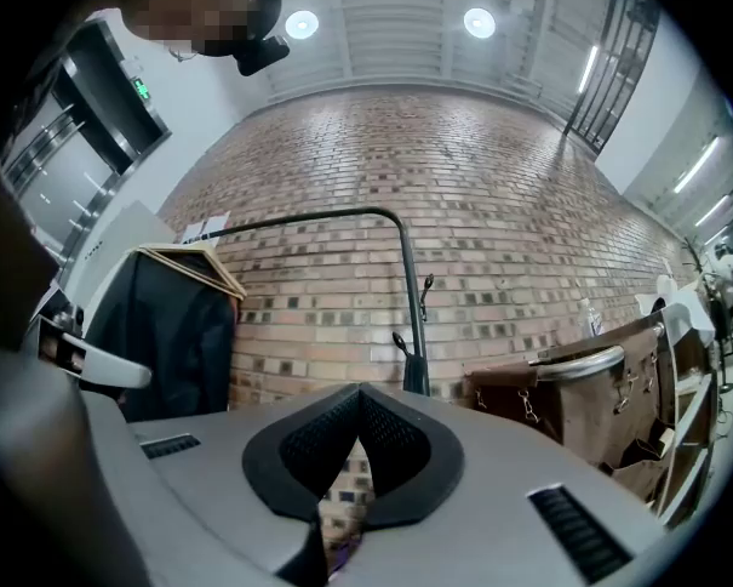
In the depth comparison of the pole near (412,309) and the spot at pixel (385,129), the closer one is the pole near (412,309).
In camera coordinates, the spot at pixel (515,218) has a depth of 788 mm.
From the viewpoint of this photo, the spot at pixel (245,267) is 777 mm away.
Of the two, the spot at pixel (255,326) and the spot at pixel (389,231), the farther is the spot at pixel (389,231).
The distance between the lens and the spot at pixel (473,338) is 585 mm.
